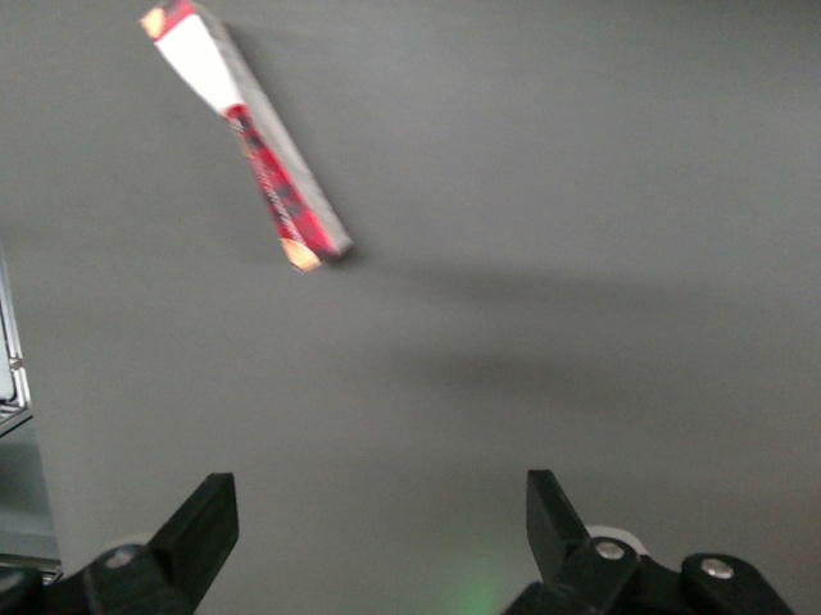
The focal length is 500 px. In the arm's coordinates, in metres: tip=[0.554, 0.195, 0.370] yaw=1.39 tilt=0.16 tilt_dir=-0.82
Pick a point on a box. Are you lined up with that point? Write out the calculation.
Box: at (246, 135)
Spot straight below the gripper: (433, 262)
Offset right in the picture ≈ -0.147 m
Offset up in the picture ≈ 0.122 m
Picture right, in the arm's axes = (cos(yaw), sin(yaw)) = (cos(1.39), sin(1.39)) = (0.180, 0.984)
Picture up, in the arm's axes = (-sin(yaw), cos(yaw)) = (-0.984, 0.180)
Move = offset right * picture right + offset up * picture up = -0.147 * (0.180, 0.984) + 0.122 * (-0.984, 0.180) = (-0.147, -0.123) m
New position = tip + move = (0.554, 0.195) + (-0.147, -0.123) = (0.407, 0.072) m
Length of the move = sqrt((-0.147)^2 + (-0.123)^2) = 0.192 m
Lined up (within 0.02 m)? 0.192 >= 0.02, so no
